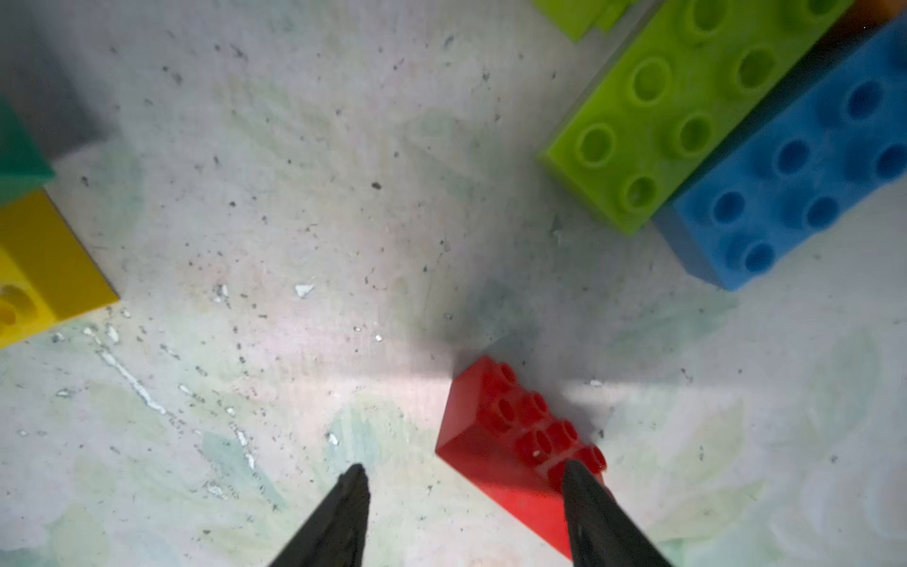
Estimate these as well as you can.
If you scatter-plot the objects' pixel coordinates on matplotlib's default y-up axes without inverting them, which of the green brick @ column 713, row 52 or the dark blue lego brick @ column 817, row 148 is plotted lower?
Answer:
The green brick.
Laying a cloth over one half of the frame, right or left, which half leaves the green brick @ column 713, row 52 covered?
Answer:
Right.
